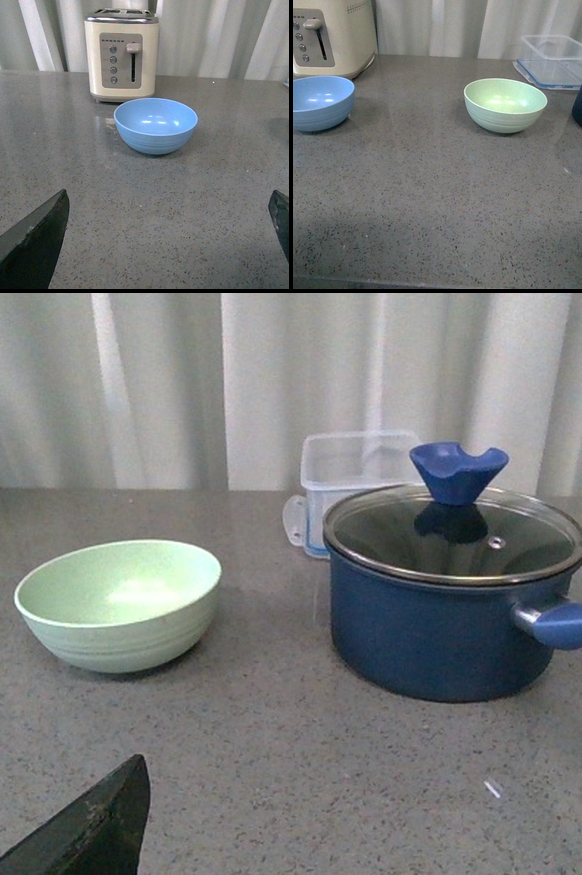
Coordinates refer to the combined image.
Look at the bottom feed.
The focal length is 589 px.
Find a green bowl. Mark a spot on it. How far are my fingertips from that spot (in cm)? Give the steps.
Where the fingertips would meet: at (376, 772), depth ≈ 10.0 cm
Green bowl: at (121, 601), depth ≈ 44.9 cm
Ahead = object depth − fingertip depth = 44.9 − 10.0 = 34.9 cm
Right of the fingertips ≈ -16.8 cm
Down from the fingertips ≈ -5.2 cm
Total distance = √(ahead² + right² + down²) = √(34.9² + (-16.8)² + (-5.2)²) = 39.1 cm
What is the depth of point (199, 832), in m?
0.280
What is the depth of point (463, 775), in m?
0.314
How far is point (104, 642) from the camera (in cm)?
35.4
